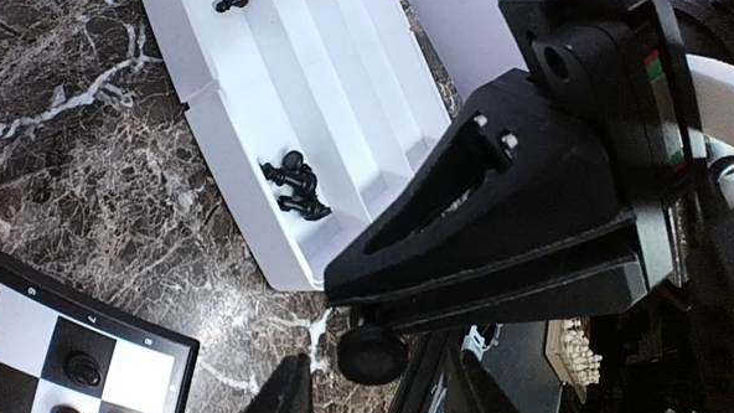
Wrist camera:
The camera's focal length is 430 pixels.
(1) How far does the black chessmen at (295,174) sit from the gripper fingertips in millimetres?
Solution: 211
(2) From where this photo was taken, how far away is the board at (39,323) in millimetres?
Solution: 137
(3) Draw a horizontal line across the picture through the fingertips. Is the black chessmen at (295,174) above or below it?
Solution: Above
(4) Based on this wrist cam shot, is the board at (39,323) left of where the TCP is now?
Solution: Yes
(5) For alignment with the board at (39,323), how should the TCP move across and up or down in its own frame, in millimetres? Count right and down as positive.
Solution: [-147, 40]
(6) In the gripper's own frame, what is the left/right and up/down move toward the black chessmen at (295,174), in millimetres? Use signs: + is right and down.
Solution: [-54, 50]
